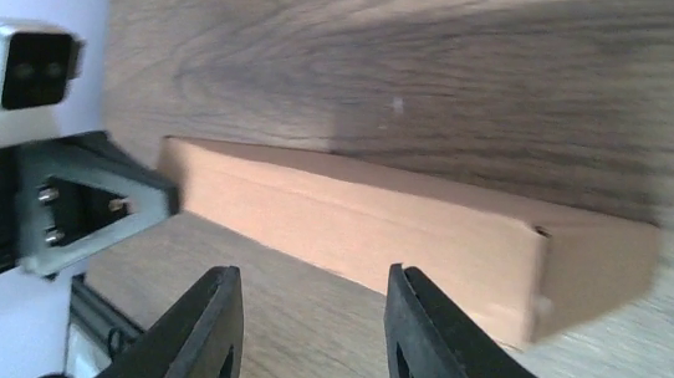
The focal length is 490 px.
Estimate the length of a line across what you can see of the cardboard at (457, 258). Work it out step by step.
Physical span ≈ 19.3 cm
Edge pixels: (185, 198), (634, 297)
Apparent span = sqrt((634 - 185)^2 + (297 - 198)^2) = 460 px
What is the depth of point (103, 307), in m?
0.622
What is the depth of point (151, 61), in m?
0.567
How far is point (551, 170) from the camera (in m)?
0.241
